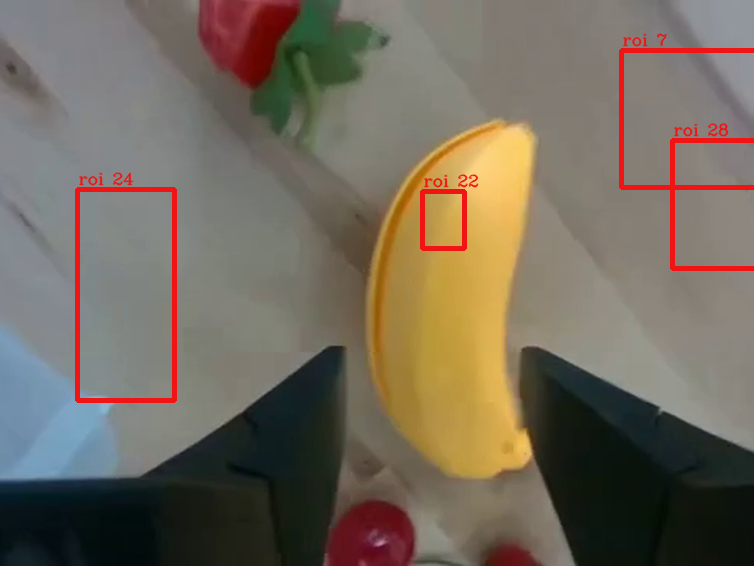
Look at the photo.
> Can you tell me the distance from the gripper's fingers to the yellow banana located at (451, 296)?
2.0 centimeters.
